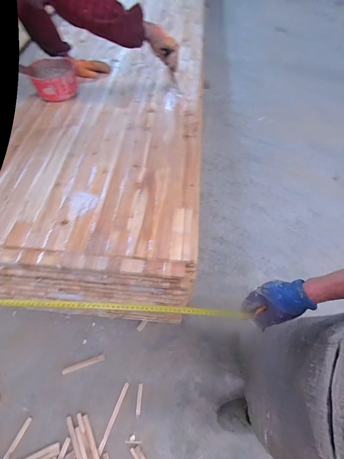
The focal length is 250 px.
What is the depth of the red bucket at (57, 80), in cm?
104.7
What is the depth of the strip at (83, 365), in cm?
110.4
